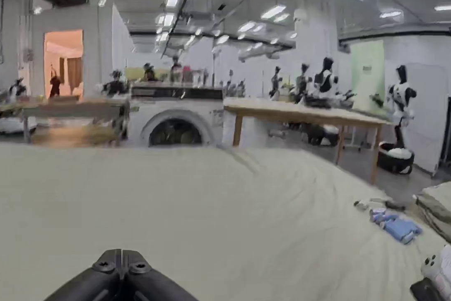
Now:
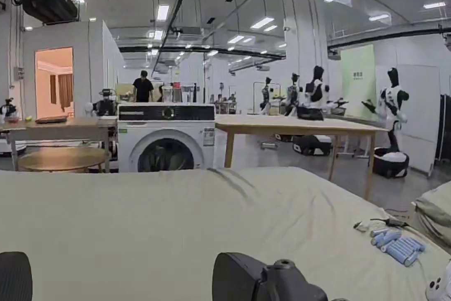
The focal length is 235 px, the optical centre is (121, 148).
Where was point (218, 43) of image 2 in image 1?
[229, 30]
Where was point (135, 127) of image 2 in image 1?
[146, 106]
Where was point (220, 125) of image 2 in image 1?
[229, 107]
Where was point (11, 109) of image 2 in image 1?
[21, 89]
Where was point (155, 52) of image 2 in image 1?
[165, 36]
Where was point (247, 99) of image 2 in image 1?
[256, 87]
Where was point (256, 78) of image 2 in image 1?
[265, 67]
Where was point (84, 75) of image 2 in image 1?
[94, 57]
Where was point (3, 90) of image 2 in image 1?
[12, 71]
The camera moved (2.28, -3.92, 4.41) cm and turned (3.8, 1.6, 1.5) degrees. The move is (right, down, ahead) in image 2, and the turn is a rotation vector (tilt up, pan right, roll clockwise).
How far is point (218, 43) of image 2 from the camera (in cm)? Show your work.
Same point in image 1: (229, 30)
Lens distortion: too large to triangulate
Estimated depth: about 772.5 cm
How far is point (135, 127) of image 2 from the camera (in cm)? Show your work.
Same point in image 1: (146, 106)
Lens distortion: small
With the camera's turn undone = (146, 106) rotated by (-3.8, -1.6, -1.5) degrees = (138, 121)
Shift in y = 121 - 127 = -6 px, too small to triangulate
Estimated depth: about 136.0 cm
